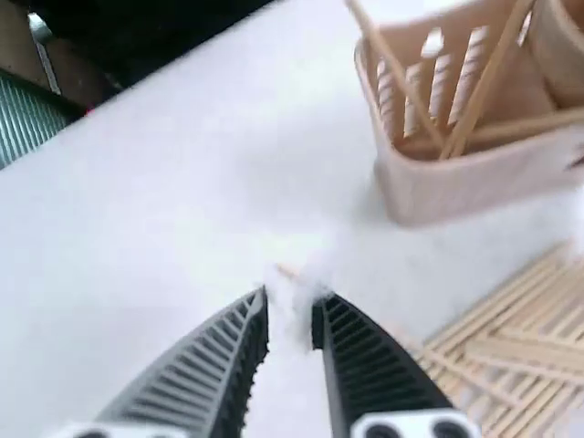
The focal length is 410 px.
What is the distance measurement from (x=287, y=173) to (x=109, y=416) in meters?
0.258

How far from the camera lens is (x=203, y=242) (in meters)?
0.331

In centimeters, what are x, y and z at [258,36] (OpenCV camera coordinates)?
(-2.9, -15.8, 35.7)

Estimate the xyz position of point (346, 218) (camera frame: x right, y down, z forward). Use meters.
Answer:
(0.040, -0.001, 0.309)

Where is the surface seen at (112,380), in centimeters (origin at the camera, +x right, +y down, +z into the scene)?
(-14.4, 12.9, 33.1)

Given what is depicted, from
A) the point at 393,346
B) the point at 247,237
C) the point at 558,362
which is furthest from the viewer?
the point at 247,237

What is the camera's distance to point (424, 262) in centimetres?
29.2

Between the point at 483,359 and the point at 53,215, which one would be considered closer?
the point at 483,359

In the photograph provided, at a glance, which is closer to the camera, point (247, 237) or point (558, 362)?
point (558, 362)

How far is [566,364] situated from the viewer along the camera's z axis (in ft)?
0.831

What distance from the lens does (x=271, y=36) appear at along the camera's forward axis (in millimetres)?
354

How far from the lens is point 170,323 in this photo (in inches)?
12.89

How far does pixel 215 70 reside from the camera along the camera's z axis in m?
0.358

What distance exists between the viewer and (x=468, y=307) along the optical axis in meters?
0.278

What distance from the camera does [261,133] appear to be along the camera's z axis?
0.337 m

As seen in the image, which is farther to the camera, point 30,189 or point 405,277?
point 30,189

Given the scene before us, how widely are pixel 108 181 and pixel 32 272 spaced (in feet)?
0.345

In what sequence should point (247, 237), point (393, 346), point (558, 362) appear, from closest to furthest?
1. point (393, 346)
2. point (558, 362)
3. point (247, 237)

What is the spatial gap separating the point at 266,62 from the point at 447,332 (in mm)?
254

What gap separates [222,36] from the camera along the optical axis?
1.187 feet

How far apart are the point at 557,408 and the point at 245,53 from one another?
1.139ft

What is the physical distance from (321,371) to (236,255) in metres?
0.107

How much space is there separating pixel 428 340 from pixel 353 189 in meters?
0.119
